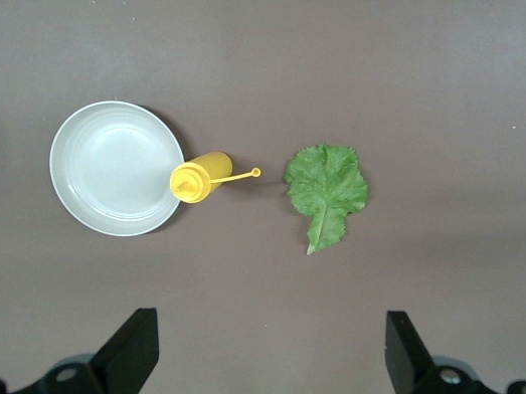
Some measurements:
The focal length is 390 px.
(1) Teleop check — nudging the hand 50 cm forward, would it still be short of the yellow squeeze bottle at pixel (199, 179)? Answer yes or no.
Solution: No
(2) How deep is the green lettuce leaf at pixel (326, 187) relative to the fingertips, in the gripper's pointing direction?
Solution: 41.0 cm more.
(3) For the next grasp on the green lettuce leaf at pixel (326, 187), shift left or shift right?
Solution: Confirmed: right.
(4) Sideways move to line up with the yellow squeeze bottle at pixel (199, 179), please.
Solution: For the yellow squeeze bottle at pixel (199, 179): 9.9 cm left.
